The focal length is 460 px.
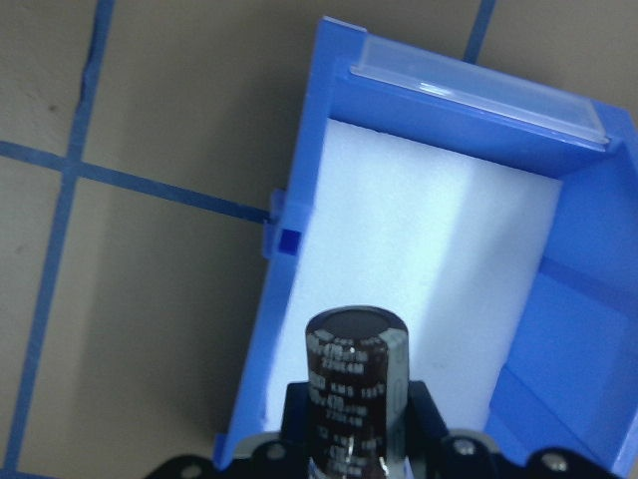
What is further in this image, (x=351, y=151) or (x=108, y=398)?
(x=108, y=398)

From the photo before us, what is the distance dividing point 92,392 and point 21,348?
0.193 feet

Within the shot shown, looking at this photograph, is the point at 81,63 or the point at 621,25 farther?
the point at 621,25

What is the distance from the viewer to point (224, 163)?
318 mm

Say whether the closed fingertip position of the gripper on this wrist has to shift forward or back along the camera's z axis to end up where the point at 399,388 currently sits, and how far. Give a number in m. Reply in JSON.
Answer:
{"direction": "back", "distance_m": 0.025}

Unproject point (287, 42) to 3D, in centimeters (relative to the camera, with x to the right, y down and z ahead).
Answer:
(-2.5, -12.9, 30.6)

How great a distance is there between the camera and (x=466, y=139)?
301 mm

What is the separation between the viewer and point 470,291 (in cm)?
34.8

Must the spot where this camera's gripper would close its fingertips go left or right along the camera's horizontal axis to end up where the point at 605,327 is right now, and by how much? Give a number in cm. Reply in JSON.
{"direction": "right", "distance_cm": 15.8}

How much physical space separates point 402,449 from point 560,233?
261 mm

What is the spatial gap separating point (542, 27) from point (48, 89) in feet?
1.104

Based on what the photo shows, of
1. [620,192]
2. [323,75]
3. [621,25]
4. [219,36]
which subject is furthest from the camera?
[621,25]

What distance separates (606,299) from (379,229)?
0.149 meters

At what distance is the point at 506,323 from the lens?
35.7 cm

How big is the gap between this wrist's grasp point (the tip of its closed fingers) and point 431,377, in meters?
0.216

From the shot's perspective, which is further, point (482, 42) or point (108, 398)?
point (108, 398)

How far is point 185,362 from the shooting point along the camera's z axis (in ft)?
1.133

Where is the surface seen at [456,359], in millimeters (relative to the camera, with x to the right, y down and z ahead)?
(102, 96, 357)

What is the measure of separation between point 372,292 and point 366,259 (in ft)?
0.084

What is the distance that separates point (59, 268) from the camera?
0.321 metres

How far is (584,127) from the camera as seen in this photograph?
0.273m

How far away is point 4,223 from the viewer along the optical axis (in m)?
0.311

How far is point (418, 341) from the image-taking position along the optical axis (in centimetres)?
35.1

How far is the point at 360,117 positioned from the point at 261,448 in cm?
23.0

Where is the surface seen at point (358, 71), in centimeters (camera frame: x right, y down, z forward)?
(1.8, -8.9, 24.8)

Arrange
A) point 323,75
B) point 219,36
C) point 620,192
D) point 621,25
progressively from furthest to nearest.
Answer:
point 621,25, point 219,36, point 620,192, point 323,75

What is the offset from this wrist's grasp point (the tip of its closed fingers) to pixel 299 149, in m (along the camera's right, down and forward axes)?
(-0.024, -0.104, 0.073)
